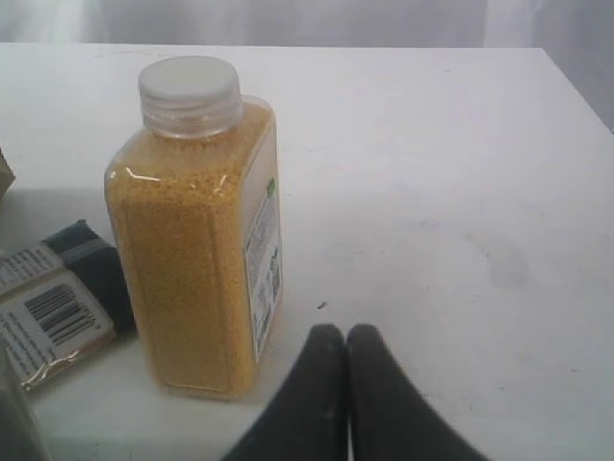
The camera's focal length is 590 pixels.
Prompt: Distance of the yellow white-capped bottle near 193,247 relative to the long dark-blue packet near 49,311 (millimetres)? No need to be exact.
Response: I'd say 131 millimetres.

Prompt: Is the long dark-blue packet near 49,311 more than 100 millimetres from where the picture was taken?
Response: yep

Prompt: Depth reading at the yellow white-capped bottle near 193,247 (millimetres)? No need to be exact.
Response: About 246 millimetres.

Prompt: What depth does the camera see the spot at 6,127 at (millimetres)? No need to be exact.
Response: The depth is 541 millimetres.

